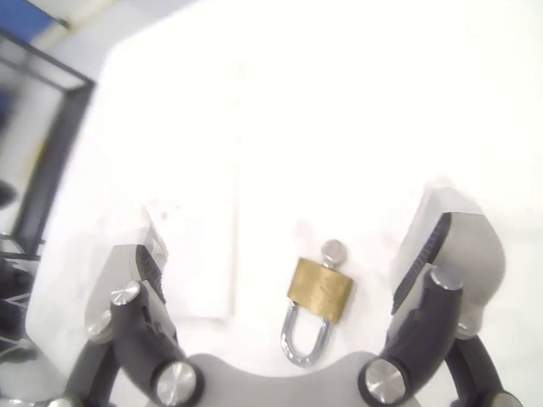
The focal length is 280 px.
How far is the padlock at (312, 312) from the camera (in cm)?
21.6
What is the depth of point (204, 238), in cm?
29.0
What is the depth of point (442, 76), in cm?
20.8
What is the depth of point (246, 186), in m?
0.28
